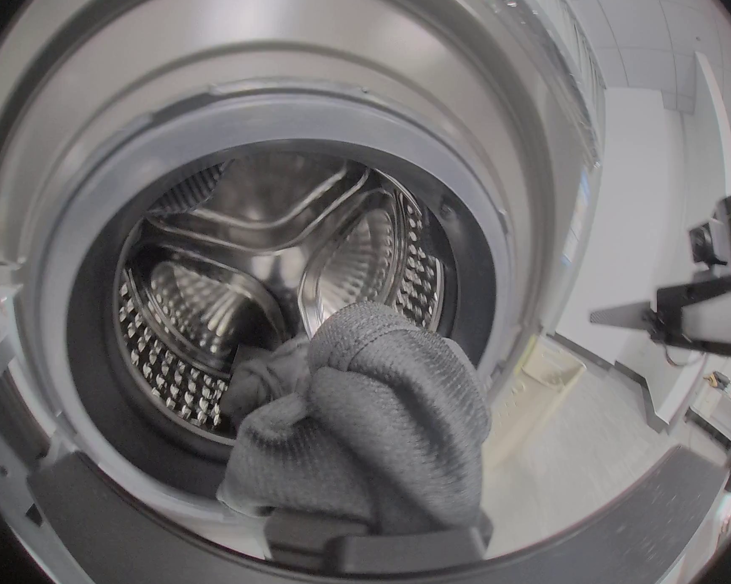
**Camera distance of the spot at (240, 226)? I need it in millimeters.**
Roughly 295 millimeters from the viewpoint.

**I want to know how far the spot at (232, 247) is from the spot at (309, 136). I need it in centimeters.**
My estimate is 30 centimeters.

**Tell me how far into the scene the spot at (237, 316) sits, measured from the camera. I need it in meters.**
I'd estimate 0.35 meters.

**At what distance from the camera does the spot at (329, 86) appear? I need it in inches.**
Around 2 inches.

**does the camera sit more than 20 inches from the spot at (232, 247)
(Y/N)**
N

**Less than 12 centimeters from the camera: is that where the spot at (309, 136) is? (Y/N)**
Y

